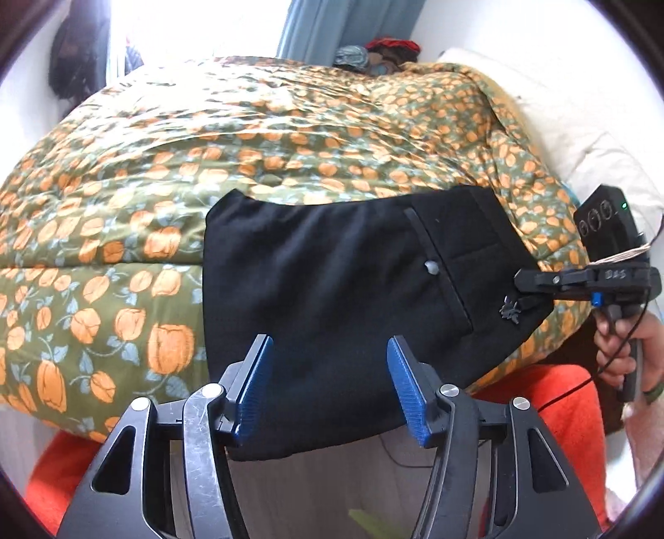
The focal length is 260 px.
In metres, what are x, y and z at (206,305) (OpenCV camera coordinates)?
(-0.112, 0.029, 0.214)

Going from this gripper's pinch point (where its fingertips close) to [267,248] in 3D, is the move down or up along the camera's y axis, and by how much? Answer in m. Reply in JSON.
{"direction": "up", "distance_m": 0.060}

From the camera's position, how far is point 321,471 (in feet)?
1.690

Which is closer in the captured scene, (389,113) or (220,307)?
(220,307)

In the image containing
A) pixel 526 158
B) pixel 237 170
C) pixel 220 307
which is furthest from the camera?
pixel 526 158

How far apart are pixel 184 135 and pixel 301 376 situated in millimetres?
502

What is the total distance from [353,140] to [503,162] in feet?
1.804

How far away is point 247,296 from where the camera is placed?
221mm

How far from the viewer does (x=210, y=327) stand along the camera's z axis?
0.202 meters

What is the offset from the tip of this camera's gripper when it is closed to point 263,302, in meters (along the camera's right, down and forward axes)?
(-0.057, -0.010, 0.089)

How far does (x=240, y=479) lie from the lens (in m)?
0.452

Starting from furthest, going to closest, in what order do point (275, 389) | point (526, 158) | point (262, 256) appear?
point (526, 158)
point (262, 256)
point (275, 389)

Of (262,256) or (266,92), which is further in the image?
(266,92)

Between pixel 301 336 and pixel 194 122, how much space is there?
21.74 inches

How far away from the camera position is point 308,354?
193mm

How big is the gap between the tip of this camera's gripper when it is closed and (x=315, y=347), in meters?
0.071

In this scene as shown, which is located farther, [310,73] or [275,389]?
[310,73]

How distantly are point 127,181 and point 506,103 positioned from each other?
1275 millimetres

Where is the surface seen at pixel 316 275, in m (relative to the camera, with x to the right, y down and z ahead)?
(-0.011, 0.002, 0.236)

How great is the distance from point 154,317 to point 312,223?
19.3 cm

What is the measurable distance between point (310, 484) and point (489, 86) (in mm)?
1582

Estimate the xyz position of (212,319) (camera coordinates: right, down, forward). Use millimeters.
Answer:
(-102, 40, 206)

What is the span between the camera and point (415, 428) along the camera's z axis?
71 mm

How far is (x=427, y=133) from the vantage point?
789mm

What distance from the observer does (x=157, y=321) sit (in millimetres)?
200

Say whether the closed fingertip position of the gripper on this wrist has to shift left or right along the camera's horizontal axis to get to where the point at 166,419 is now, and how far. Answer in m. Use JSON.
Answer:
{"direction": "left", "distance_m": 0.051}

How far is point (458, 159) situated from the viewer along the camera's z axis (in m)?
0.734
